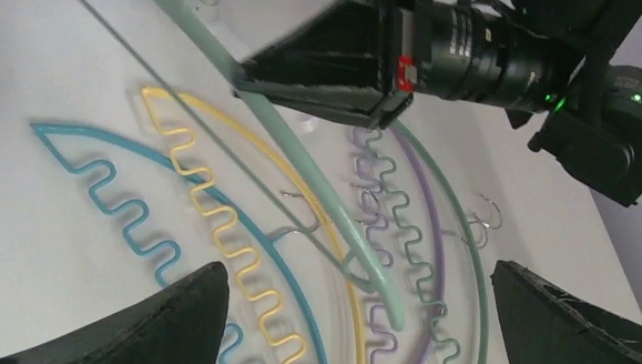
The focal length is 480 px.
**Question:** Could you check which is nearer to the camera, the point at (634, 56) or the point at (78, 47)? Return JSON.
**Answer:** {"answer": "point at (78, 47)"}

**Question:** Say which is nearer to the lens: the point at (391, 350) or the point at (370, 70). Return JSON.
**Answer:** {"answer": "point at (370, 70)"}

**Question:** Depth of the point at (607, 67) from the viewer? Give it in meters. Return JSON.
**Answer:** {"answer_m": 0.261}

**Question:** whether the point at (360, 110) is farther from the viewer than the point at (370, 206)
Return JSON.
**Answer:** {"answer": false}

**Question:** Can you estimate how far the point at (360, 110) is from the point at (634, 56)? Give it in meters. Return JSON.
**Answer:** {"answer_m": 0.794}

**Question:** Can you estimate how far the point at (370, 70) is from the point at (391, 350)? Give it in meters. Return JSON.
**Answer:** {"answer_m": 0.342}

